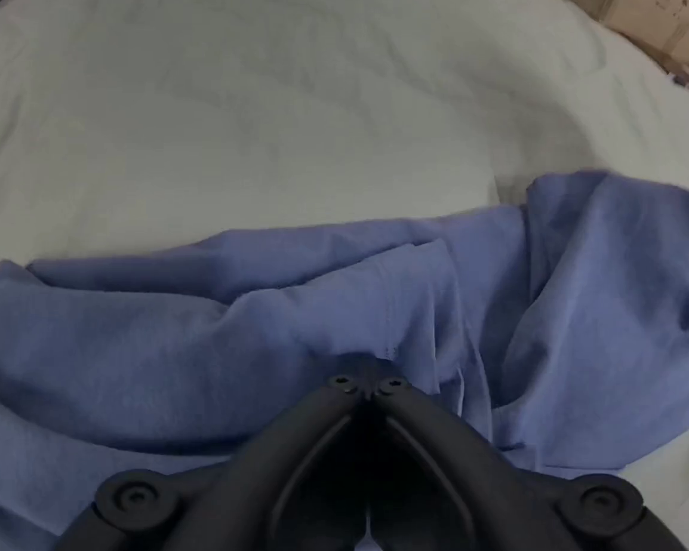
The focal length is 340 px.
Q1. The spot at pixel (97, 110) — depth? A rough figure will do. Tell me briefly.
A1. Roughly 18 centimetres from the viewpoint.

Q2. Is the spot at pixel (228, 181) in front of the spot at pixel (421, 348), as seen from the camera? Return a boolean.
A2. false

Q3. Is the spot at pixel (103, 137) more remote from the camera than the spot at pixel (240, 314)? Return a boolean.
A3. true

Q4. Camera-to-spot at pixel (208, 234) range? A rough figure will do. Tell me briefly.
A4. 15 centimetres or so.

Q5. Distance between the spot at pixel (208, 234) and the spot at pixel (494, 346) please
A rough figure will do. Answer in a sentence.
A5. That's roughly 14 centimetres.

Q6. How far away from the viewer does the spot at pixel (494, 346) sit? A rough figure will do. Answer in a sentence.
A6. I'd estimate 14 centimetres.

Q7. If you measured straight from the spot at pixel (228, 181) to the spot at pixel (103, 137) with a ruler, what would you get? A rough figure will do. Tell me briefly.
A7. About 10 centimetres.

